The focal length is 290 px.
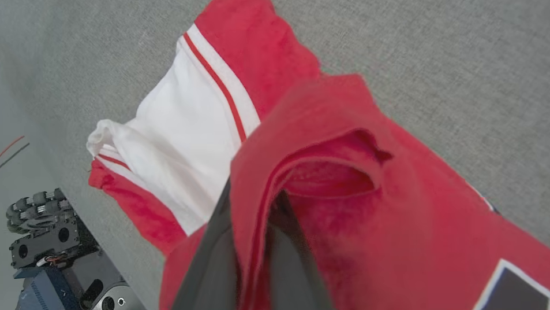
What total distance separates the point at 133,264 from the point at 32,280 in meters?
0.385

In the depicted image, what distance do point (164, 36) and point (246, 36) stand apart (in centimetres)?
7.9

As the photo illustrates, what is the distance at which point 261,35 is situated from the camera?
0.173 metres

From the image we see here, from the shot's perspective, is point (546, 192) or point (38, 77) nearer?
point (546, 192)

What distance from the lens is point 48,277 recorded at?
423 mm

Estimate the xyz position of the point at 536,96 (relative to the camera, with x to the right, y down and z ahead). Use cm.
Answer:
(12.9, -2.9, 15.0)

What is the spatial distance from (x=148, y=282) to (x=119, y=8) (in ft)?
0.749

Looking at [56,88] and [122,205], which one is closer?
[122,205]

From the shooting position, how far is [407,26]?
167 millimetres

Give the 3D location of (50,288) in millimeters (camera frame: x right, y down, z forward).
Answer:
(-360, 217, 415)

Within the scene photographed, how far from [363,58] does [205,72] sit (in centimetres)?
9.7

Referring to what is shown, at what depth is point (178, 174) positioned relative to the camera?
16.4cm

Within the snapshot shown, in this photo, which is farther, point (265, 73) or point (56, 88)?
point (56, 88)

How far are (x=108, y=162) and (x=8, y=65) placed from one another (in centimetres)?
23.1

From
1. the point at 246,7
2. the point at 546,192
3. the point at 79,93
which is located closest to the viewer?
the point at 546,192

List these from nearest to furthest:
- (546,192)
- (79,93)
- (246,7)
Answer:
(546,192)
(246,7)
(79,93)

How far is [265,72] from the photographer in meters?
0.171

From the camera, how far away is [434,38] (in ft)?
0.536

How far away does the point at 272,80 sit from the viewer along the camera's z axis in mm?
170

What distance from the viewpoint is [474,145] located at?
0.153 m

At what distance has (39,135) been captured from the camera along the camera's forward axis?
0.256 metres

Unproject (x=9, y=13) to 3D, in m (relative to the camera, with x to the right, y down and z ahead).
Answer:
(-0.310, -0.167, 0.284)
